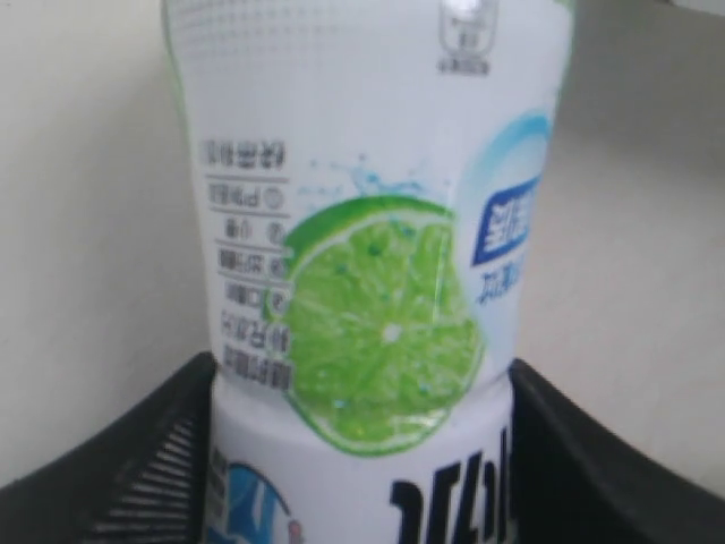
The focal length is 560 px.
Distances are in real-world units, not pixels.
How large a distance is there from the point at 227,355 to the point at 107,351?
0.251 ft

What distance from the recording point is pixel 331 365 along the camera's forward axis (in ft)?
0.26

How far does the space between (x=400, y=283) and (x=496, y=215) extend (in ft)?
0.06

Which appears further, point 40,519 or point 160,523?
point 160,523

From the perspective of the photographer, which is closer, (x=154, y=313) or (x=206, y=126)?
(x=206, y=126)

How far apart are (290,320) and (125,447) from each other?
29 millimetres

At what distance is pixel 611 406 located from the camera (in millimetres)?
147

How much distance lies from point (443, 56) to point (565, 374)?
0.10 meters

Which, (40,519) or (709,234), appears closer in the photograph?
(40,519)

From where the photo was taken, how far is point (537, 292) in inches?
5.67

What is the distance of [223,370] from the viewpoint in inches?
3.63

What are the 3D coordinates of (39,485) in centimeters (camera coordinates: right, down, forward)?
(-3.9, 2.9, 6.9)

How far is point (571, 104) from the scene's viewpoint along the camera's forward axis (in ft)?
0.45

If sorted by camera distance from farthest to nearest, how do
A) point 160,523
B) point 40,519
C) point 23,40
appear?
point 23,40, point 160,523, point 40,519

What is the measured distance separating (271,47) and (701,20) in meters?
0.12

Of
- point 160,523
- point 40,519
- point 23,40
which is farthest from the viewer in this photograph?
point 23,40

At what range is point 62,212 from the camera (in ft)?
0.47

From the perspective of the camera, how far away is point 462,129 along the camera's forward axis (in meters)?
0.07

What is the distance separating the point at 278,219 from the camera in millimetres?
75

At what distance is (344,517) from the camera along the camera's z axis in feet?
0.26

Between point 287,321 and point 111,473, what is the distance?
0.03 m

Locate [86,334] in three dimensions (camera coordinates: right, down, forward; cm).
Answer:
(-7.2, 2.3, 14.8)

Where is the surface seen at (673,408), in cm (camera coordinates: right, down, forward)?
(8.1, 4.2, 14.6)
